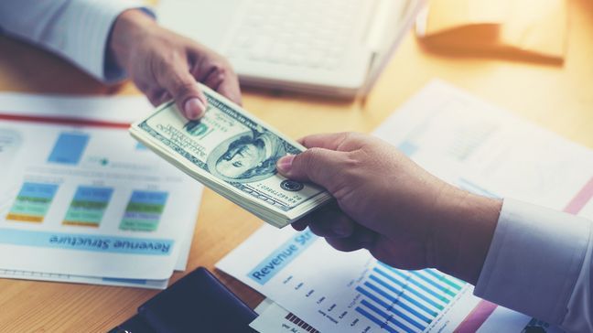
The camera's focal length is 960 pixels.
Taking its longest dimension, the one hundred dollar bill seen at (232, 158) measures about 14.6cm.
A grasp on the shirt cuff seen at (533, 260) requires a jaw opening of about 7.2cm.
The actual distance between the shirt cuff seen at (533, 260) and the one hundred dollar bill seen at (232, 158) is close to 23.8cm.
